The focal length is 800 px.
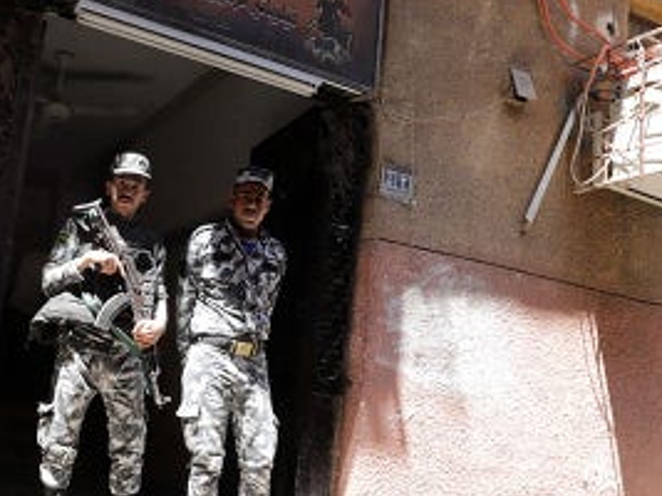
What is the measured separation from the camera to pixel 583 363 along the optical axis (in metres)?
5.10

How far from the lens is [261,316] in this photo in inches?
151

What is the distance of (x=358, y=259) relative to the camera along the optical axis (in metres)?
4.32

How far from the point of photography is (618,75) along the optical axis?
5.33 m

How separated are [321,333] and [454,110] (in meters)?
1.56

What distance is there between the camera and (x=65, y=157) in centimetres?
829

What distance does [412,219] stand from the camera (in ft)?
14.8

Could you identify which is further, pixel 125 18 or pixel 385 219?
pixel 385 219

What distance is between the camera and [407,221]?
14.7 feet

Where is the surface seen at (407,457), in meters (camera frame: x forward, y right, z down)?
(4.26, 0.37, 1.08)

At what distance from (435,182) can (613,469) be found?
2.03m

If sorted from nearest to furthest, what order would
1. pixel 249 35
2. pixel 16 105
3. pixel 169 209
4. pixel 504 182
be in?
pixel 16 105, pixel 249 35, pixel 504 182, pixel 169 209

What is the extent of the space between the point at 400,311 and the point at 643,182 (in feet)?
5.52

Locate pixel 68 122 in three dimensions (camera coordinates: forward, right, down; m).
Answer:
(7.36, -2.52, -1.22)

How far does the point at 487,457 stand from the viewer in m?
4.57

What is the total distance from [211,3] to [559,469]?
126 inches

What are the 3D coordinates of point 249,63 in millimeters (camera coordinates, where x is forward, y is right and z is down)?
(4038, -421, -933)

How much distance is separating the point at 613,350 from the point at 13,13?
156 inches

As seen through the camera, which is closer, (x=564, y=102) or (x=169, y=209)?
(x=564, y=102)

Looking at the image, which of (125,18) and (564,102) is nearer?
(125,18)

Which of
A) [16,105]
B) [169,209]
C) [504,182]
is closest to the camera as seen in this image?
[16,105]

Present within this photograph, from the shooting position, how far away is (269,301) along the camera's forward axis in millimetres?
3908

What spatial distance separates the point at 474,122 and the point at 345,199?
1.02 meters
